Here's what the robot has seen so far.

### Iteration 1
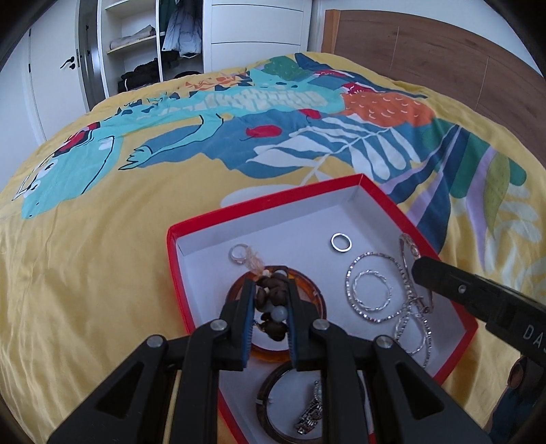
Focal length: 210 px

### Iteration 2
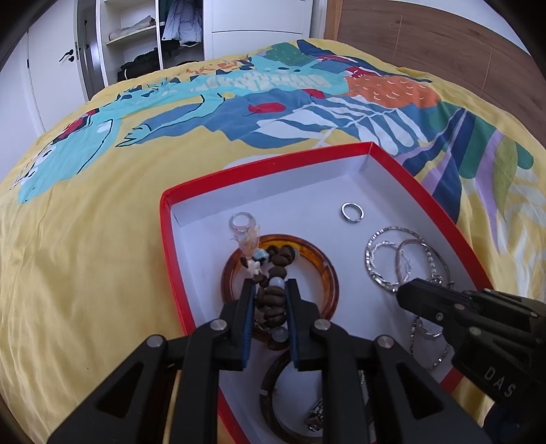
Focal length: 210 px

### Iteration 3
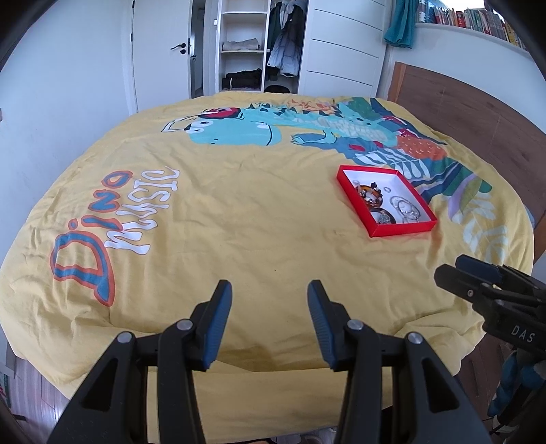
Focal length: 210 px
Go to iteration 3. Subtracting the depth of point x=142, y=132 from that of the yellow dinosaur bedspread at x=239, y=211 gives -296 millimeters.
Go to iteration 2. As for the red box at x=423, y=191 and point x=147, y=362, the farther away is the red box at x=423, y=191.
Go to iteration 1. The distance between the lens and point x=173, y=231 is 153 millimeters.
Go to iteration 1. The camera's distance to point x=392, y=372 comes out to 48 millimeters.
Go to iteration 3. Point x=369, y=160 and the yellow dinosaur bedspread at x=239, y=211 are 462 millimeters apart.
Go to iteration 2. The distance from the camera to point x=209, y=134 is 240 millimeters.
